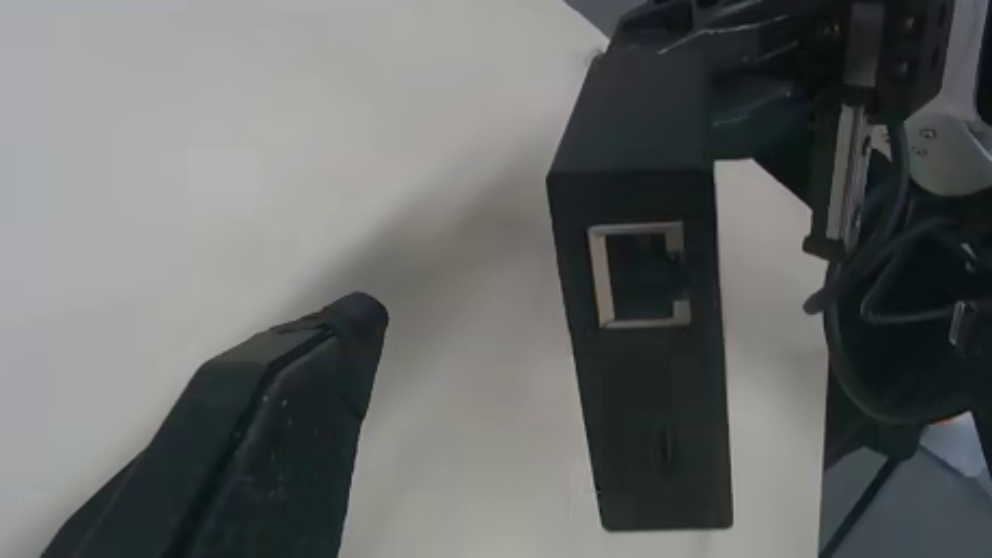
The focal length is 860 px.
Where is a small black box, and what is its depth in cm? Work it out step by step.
Location: (632, 188)
Opposite edges: (563, 294), (720, 286)
Apparent size = sqrt((720 - 563)^2 + (294 - 286)^2) = 157 px
Real size: about 1.9 cm
Distance from the camera = focal length * real size / apparent size = 860 * 1.9 / 157 = 10.4 cm
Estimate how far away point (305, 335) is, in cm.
8.5
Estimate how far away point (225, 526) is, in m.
0.06
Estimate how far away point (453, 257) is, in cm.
32.0
